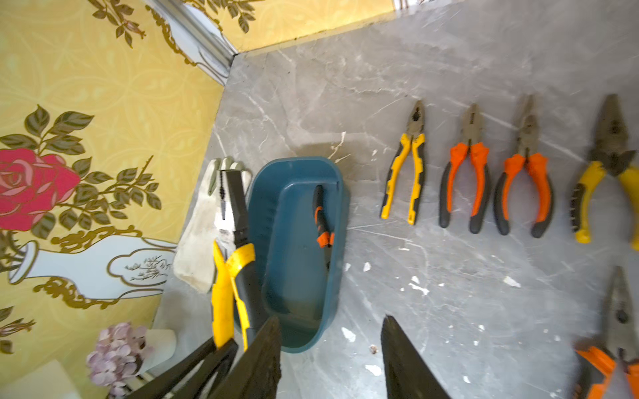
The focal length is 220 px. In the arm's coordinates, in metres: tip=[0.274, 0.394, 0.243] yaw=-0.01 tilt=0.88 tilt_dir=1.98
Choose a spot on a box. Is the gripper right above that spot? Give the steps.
Box: pixel (293, 246)
Where the gripper would land: (405, 296)
Offset right in the picture ≈ -0.174 m
Offset up in the picture ≈ 0.067 m
Picture right, in the arm's axes = (cos(yaw), sin(yaw)) = (cos(-0.01), sin(-0.01)) = (1.000, -0.010)
Picture up, in the arm's axes = (-sin(yaw), cos(yaw)) = (0.010, 1.000)
Move = offset right × picture right + offset up × picture up = -0.174 × (1.000, -0.010) + 0.067 × (0.010, 1.000) = (-0.173, 0.069) m
New position = tip + move = (0.274, 0.394) + (-0.173, 0.069) = (0.101, 0.463) m
Distance to move = √((-0.173)² + 0.069²) = 0.186 m
Lined up (within 0.02 m)? 0.186 ≥ 0.02, so no
